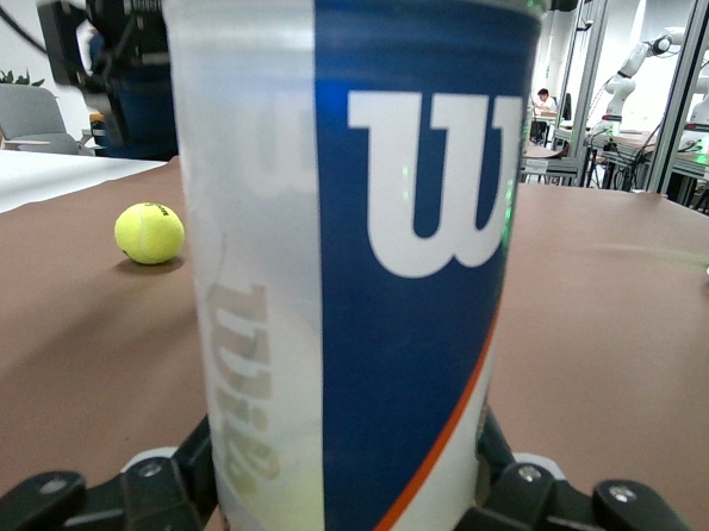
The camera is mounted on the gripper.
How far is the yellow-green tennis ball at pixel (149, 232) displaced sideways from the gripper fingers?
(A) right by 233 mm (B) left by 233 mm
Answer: B
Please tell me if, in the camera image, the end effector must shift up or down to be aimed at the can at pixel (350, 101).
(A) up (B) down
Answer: A
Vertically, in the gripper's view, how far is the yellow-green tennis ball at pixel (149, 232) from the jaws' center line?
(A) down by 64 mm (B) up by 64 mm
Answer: B
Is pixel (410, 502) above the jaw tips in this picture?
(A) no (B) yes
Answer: A
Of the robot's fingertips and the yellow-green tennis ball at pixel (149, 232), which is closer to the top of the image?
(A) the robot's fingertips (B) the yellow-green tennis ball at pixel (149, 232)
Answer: B
